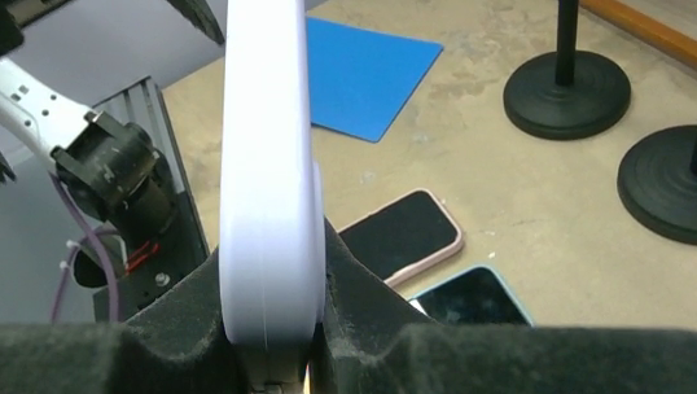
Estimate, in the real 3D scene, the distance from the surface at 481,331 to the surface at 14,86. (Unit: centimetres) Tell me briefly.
The distance of the surface at 481,331 from the surface at 14,86 is about 55.5 cm.
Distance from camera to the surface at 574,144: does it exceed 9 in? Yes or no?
Yes.
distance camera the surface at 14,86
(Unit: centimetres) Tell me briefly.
The estimated depth of the surface at 14,86 from the camera is 48.1 cm.
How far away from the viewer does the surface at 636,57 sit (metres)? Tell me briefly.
The depth of the surface at 636,57 is 0.576 m.
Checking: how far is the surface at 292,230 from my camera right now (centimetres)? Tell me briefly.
The camera sees the surface at 292,230 at a depth of 7.5 cm.
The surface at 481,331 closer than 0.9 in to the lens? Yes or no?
No.
